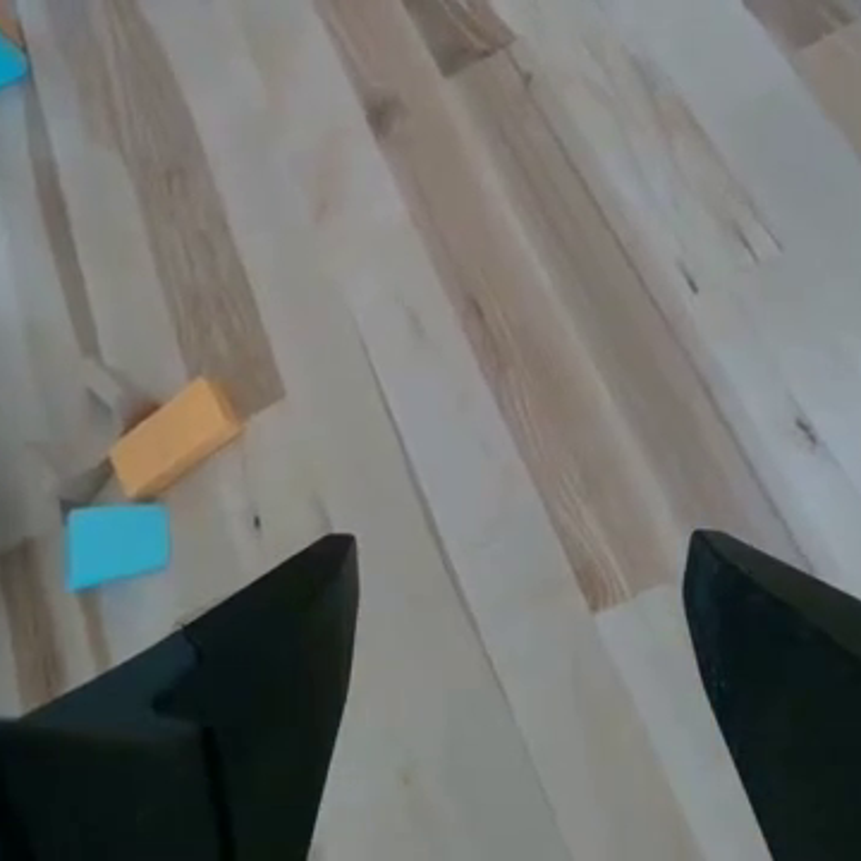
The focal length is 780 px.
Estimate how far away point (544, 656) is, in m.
0.30
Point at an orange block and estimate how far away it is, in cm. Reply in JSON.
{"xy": [190, 429], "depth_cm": 35.7}
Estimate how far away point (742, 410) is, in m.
0.30
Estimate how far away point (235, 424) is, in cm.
35.8
